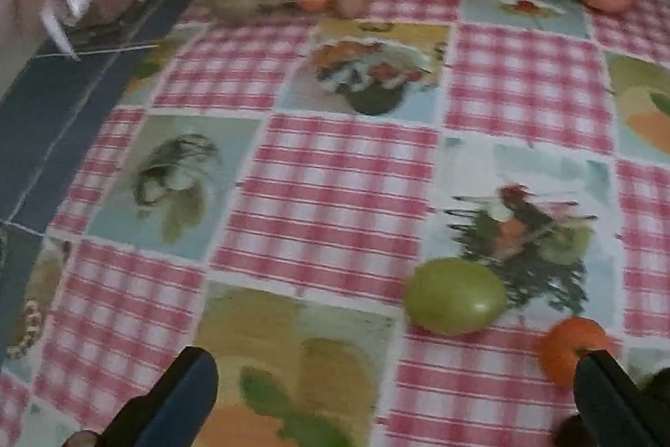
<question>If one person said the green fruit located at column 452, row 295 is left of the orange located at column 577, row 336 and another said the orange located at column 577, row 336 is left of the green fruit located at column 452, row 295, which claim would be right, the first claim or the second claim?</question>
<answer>the first claim</answer>
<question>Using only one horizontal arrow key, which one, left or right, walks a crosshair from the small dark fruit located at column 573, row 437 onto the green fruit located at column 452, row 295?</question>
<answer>left</answer>
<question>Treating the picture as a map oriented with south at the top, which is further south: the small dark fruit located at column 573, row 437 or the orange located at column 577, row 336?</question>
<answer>the orange</answer>
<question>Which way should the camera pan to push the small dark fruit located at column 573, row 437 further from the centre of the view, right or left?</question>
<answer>left</answer>
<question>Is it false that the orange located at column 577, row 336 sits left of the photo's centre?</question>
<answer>yes</answer>
